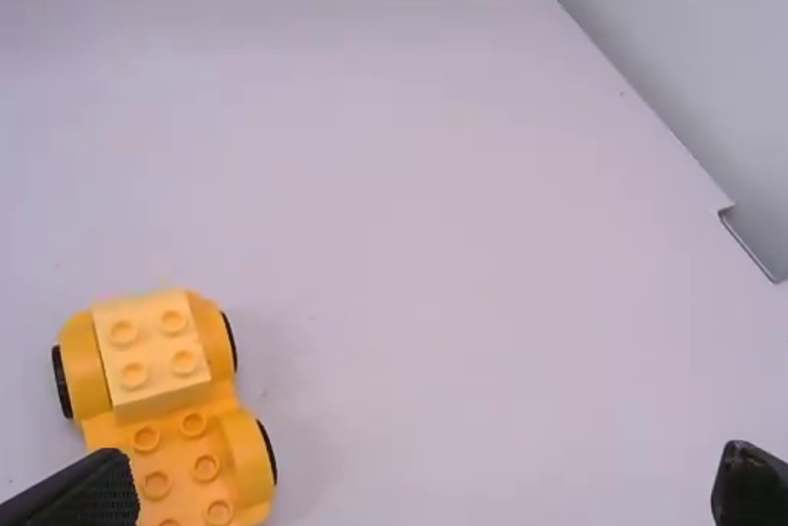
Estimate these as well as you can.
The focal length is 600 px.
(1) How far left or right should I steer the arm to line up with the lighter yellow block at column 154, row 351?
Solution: Something like 9.1 cm to the left.
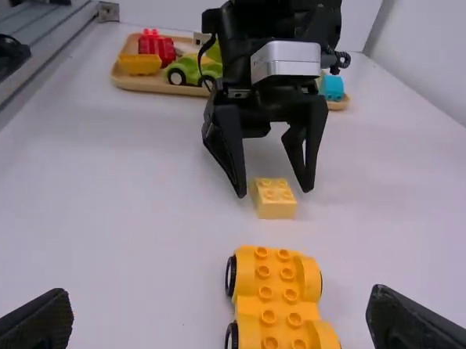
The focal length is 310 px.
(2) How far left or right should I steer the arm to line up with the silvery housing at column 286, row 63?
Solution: Something like 4.8 cm to the right.
